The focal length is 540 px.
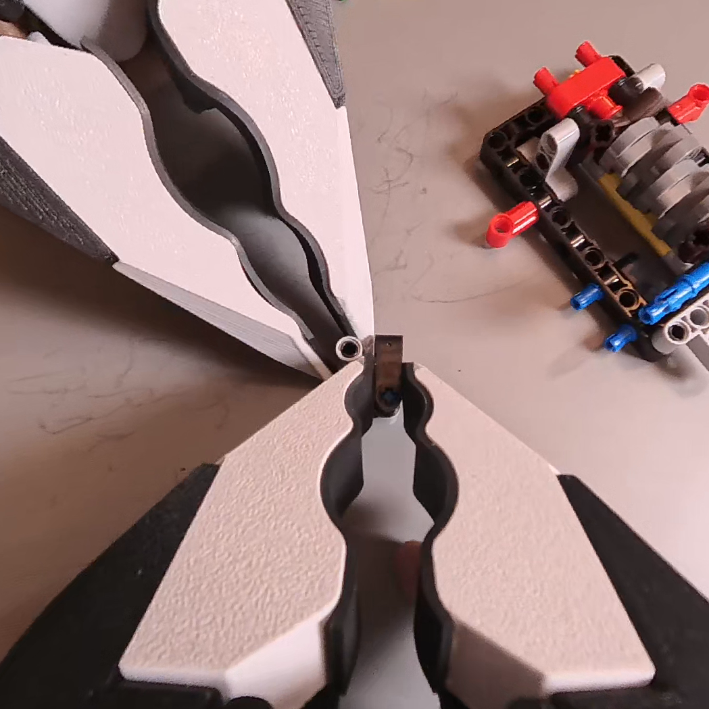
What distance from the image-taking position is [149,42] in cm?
21.2

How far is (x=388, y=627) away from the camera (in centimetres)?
14.2

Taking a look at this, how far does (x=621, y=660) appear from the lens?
5.9cm

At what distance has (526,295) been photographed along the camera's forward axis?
0.560 feet

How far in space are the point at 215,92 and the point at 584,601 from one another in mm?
120

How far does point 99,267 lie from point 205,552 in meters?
0.136

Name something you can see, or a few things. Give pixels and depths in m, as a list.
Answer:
- part-built lego model (650, 201): 0.150 m
- small black connector (388, 359): 0.149 m

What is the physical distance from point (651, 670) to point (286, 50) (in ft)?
0.430

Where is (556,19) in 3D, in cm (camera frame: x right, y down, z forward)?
(7.4, -11.7, 20.4)

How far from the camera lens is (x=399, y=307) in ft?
0.568

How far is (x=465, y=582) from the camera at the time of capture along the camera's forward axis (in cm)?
7.0

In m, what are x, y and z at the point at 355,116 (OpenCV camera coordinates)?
(0.002, -0.080, 0.198)

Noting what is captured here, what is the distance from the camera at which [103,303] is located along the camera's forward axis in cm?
18.2

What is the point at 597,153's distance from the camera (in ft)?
0.546
